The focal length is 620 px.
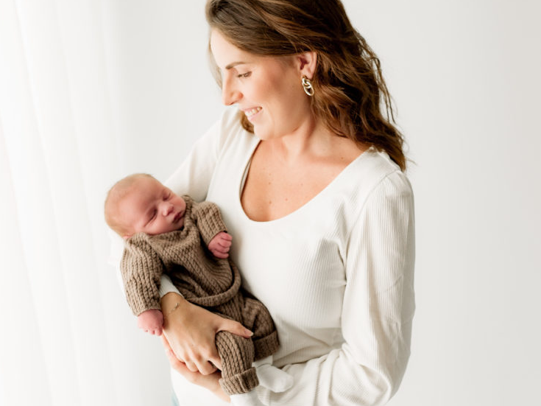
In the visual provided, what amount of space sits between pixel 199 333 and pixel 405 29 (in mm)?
1180

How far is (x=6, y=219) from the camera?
4.58 feet

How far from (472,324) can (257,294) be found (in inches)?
41.3

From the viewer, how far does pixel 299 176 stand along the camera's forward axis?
4.41 feet

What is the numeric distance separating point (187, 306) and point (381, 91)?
0.62m

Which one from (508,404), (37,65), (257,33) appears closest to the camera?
(257,33)

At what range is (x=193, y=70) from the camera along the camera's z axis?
2.18 metres

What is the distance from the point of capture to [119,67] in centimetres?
222

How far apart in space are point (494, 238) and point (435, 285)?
0.84 feet

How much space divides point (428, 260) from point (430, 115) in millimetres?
483

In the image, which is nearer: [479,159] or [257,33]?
[257,33]

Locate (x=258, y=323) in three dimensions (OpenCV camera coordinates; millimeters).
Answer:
(-25, 254, 1314)

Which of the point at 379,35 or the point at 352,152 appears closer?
the point at 352,152

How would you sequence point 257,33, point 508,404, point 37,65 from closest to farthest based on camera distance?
point 257,33, point 37,65, point 508,404

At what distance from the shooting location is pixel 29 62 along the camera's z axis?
5.43 ft

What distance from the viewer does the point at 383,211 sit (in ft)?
3.86

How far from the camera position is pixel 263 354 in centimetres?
131

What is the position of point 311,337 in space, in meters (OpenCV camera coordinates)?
(0.09, 0.29, 1.35)

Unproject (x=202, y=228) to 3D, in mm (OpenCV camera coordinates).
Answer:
(-147, 56, 1350)

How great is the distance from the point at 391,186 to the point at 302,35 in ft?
1.11

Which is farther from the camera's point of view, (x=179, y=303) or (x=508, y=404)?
(x=508, y=404)

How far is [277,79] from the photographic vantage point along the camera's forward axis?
1.26 m

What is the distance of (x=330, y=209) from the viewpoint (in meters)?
1.23
